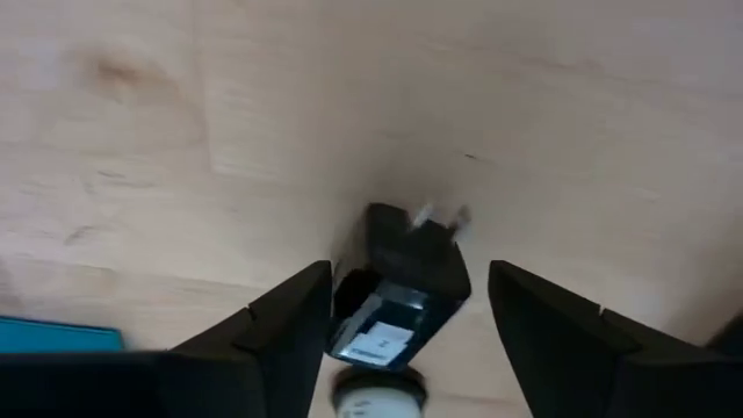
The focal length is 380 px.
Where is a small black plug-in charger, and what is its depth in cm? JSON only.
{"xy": [401, 285], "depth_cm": 9.5}
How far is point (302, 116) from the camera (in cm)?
10.1
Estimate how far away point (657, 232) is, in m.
0.122
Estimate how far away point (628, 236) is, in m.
0.123
